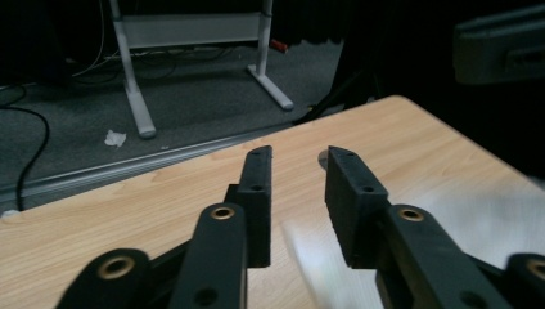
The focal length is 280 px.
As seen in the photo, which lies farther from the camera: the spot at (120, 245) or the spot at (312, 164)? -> The spot at (312, 164)
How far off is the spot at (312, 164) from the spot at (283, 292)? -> 0.171m
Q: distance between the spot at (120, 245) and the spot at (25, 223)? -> 0.092m
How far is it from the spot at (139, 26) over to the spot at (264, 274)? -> 1.387m
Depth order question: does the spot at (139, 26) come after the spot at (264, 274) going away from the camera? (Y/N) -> Y
